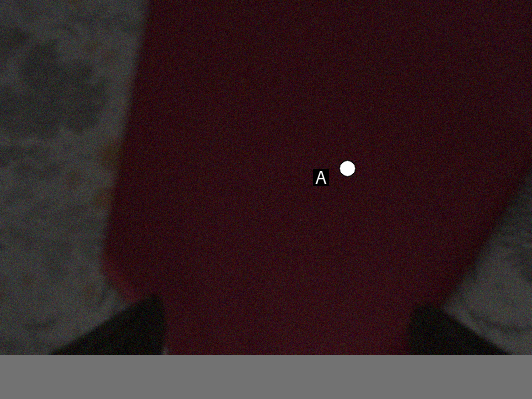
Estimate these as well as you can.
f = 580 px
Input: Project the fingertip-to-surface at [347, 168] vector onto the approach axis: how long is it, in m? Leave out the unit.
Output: 0.171
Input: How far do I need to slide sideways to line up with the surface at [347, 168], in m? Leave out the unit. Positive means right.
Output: 0.034
